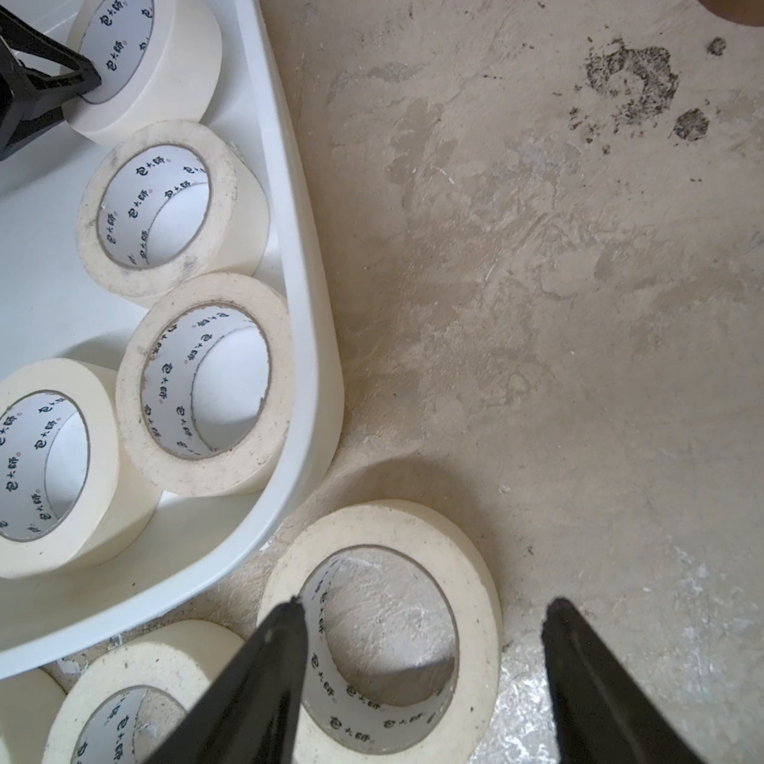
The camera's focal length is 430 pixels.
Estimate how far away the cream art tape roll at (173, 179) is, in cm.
27.2
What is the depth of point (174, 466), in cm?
22.5
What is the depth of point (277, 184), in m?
0.181
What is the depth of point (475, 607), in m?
0.188
